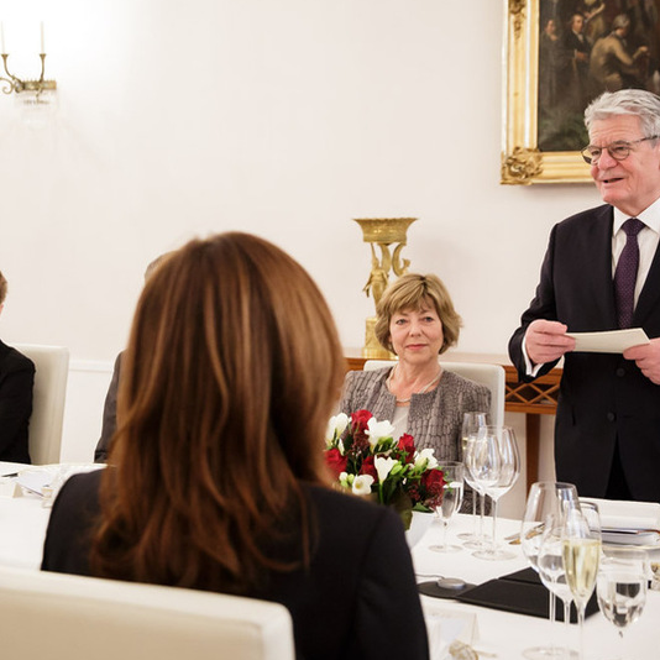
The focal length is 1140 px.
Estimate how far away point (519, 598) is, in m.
2.062
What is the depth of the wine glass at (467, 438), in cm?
251.0
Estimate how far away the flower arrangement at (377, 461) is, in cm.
209.2
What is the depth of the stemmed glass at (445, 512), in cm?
228.9
